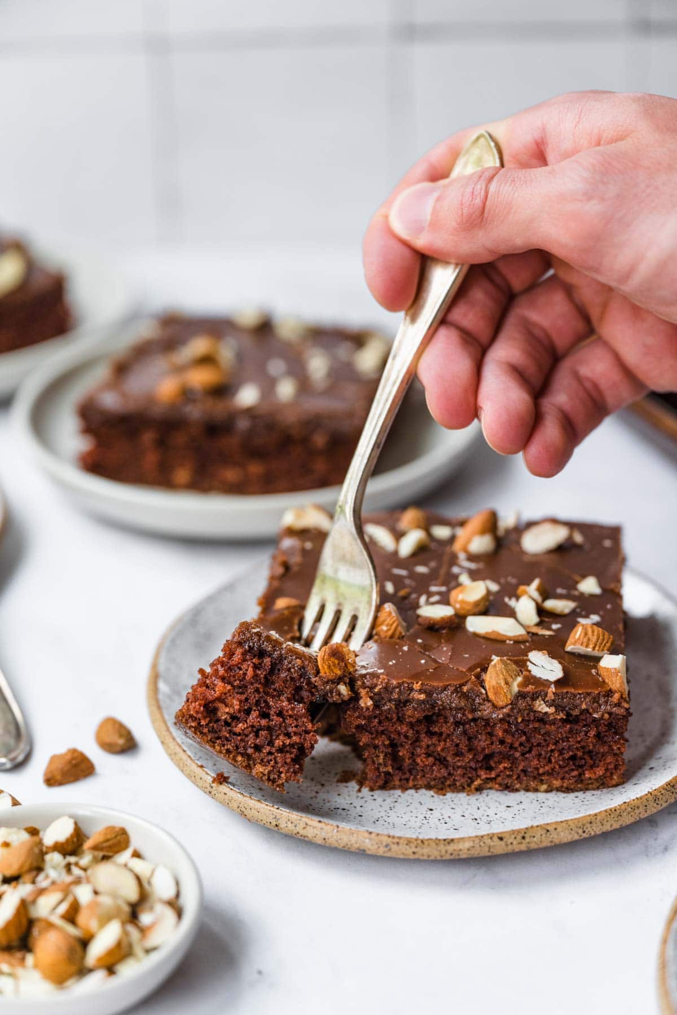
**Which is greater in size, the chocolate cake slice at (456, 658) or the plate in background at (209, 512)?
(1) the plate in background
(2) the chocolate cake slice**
(1)

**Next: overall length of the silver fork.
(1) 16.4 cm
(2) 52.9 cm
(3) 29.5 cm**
(1)

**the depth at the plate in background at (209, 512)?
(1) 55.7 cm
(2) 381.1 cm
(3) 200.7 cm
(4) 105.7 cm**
(1)

